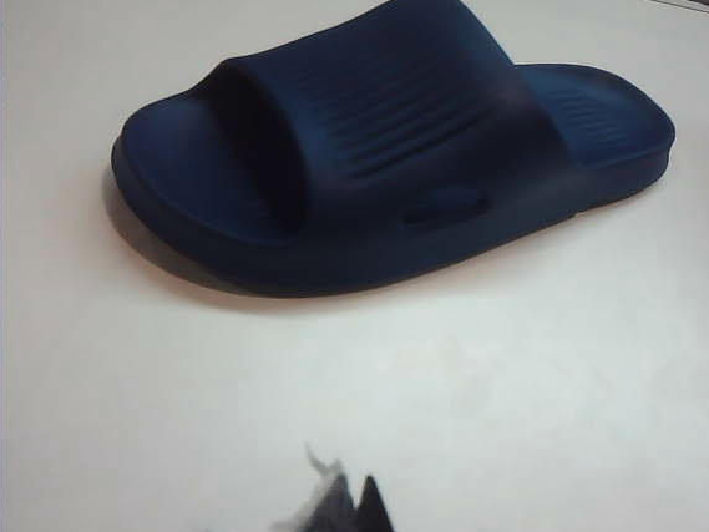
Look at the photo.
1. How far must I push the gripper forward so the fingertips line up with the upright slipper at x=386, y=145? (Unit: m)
0.134
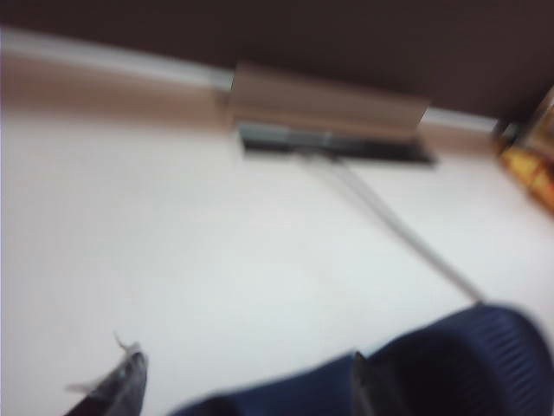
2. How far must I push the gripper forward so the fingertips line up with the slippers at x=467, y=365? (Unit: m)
0.113
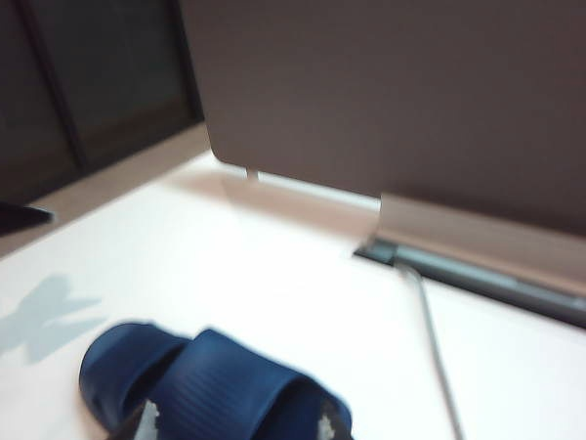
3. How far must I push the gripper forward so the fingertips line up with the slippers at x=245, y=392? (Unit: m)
0.170
